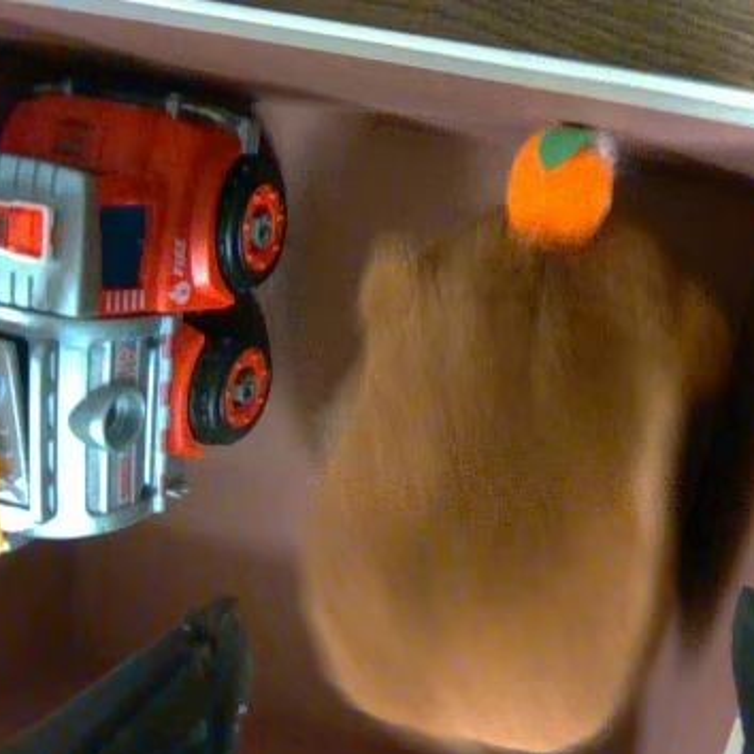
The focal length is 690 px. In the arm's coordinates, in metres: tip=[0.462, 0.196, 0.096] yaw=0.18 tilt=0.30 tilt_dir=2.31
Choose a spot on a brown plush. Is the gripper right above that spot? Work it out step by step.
Brown plush: at (488, 552)
Going straight down, the gripper lands at: (504, 531)
Offset right in the picture ~ -0.003 m
Offset up in the picture ~ -0.005 m
Picture right, in the arm's axes = (cos(yaw), sin(yaw)) = (cos(0.18), sin(0.18)) = (0.984, 0.179)
Picture up, in the arm's axes = (-sin(yaw), cos(yaw)) = (-0.179, 0.984)
Move = offset right * picture right + offset up * picture up = -0.003 * (0.984, 0.179) + (-0.005) * (-0.179, 0.984) = (-0.002, -0.005) m
New position = tip + move = (0.462, 0.196) + (-0.002, -0.005) = (0.460, 0.191) m
Distance to move = sqrt((-0.002)**2 + (-0.005)**2) = 0.005 m
Lined up (within 0.02 m)? 0.005 < 0.02, so yes
